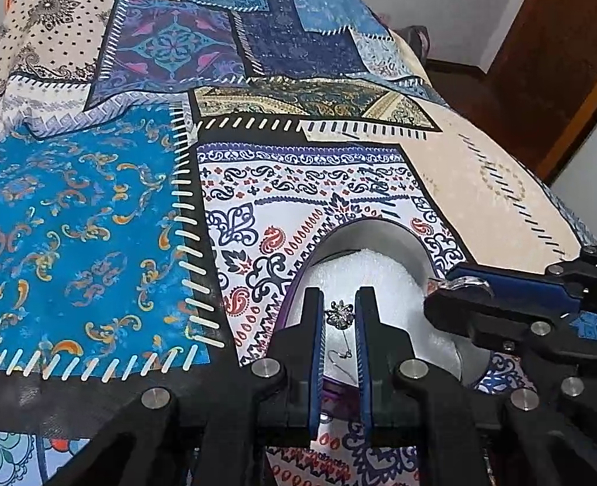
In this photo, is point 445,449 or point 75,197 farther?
point 75,197

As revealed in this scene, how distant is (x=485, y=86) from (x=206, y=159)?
2.239 m

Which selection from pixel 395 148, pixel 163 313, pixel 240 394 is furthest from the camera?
pixel 395 148

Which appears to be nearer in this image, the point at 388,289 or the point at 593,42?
the point at 388,289

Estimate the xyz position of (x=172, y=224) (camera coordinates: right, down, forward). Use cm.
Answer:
(-7.3, -0.9, 19.7)

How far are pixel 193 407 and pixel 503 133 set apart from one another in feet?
6.771

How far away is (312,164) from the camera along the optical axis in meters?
0.253

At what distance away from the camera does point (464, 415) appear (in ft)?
0.204

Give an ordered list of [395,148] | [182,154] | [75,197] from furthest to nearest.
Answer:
[395,148]
[182,154]
[75,197]

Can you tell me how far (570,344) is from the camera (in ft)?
0.281

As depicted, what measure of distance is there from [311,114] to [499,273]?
0.211 meters

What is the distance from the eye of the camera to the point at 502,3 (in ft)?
4.897

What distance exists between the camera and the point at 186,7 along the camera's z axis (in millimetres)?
456

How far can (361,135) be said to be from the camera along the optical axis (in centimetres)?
28.5

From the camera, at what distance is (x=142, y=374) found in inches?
5.77

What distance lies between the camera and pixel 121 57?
15.25 inches

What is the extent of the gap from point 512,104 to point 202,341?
213.8cm

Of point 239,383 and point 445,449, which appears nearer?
point 445,449

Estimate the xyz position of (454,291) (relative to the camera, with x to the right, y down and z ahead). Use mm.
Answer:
(60, 20, 129)

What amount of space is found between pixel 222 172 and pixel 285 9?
51.9 centimetres

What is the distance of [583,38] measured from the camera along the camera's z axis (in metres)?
1.122

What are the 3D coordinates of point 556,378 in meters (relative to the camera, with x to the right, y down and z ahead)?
(0.074, 0.043, 0.081)

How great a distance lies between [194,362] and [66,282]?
83 millimetres
